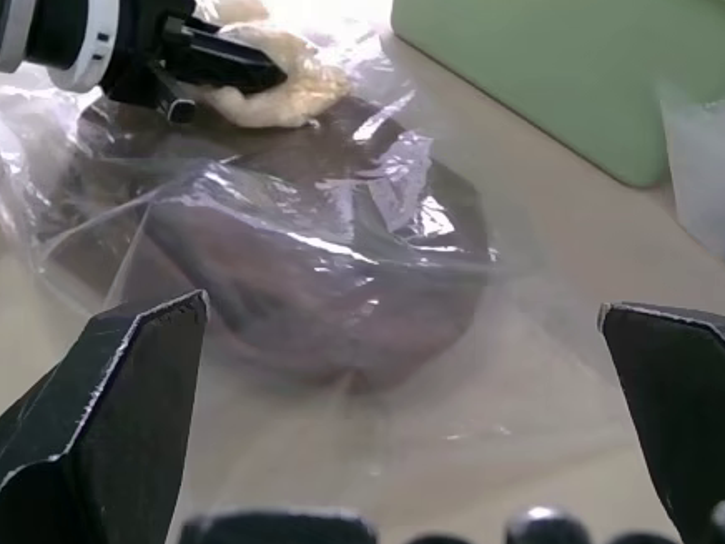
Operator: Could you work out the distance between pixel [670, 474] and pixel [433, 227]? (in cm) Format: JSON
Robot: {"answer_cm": 21.5}
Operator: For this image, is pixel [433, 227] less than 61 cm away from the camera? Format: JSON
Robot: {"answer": true}
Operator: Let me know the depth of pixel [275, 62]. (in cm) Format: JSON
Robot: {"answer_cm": 31.9}
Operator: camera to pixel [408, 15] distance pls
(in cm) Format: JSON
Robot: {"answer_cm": 44.9}
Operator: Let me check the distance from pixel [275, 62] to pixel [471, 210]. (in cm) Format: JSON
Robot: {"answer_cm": 11.8}
